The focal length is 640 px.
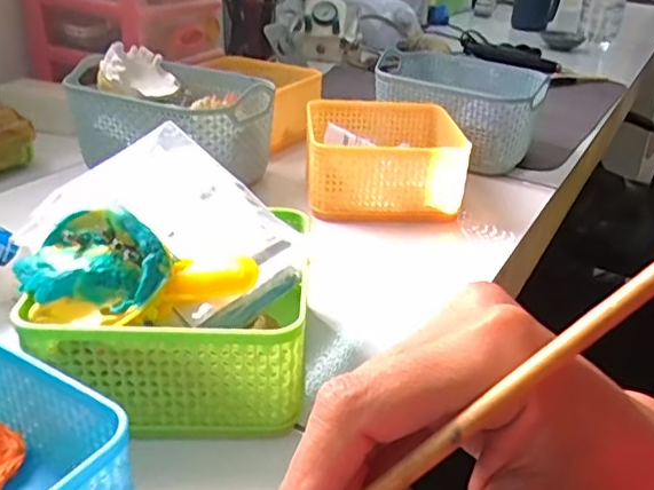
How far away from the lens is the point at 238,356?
291mm

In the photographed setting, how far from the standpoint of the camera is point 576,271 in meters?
1.416

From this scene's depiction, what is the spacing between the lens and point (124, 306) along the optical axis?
0.966 feet

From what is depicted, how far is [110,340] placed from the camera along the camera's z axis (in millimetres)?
285

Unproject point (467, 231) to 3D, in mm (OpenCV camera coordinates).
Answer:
(116, -11, 524)

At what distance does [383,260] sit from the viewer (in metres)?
0.527

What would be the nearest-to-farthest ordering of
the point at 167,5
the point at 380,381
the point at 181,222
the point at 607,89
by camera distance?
the point at 380,381 → the point at 181,222 → the point at 167,5 → the point at 607,89

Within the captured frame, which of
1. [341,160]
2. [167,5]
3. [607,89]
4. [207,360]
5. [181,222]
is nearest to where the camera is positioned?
[207,360]

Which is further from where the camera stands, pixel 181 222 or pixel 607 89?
pixel 607 89

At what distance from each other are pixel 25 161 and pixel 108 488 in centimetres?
44.5

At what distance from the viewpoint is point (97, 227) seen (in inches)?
12.49

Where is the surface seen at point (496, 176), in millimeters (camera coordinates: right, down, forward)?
(167, -67, 625)

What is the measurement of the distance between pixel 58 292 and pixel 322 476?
0.617ft

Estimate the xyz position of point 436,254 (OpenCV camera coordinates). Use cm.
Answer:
(8.9, 0.8, 51.9)

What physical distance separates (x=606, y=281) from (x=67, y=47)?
1.205 m

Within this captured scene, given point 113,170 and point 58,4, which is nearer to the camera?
point 113,170

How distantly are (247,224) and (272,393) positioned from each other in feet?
0.319

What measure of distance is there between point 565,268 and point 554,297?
0.242ft

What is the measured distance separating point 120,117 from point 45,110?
0.184 meters

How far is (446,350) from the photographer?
157 mm

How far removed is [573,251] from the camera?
1.399 meters

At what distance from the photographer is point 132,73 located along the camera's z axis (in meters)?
0.599
